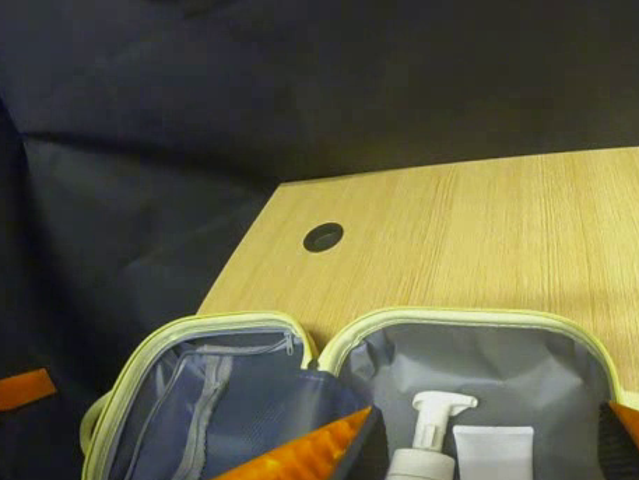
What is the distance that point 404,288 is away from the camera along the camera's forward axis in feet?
1.482

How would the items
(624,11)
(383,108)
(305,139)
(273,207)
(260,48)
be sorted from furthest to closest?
(273,207), (305,139), (383,108), (260,48), (624,11)

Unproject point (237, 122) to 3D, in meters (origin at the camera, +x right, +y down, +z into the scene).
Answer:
(-0.116, -0.168, 0.569)

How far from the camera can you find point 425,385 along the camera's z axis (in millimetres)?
331

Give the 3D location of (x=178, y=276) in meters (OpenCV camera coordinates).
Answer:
(-0.235, 0.066, 0.710)

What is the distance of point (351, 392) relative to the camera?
325mm

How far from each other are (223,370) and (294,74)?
355 millimetres

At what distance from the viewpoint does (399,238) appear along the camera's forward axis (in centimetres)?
51.3

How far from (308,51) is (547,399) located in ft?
1.440

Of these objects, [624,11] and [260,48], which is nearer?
[624,11]

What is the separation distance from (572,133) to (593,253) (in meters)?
0.180

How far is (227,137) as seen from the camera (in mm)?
600

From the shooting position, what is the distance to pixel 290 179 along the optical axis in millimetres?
669

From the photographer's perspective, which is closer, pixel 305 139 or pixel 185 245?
pixel 305 139

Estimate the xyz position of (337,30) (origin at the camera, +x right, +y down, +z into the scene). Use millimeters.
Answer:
(4, -239, 417)

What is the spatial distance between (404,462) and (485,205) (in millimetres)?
351

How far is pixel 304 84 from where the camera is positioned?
19.40 inches

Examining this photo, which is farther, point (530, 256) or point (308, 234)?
point (308, 234)

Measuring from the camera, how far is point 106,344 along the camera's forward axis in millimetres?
721

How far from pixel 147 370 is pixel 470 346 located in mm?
311

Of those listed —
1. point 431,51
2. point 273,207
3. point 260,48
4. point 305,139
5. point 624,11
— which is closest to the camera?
point 624,11

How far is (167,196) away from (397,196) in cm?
34.5

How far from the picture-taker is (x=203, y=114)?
0.566 meters
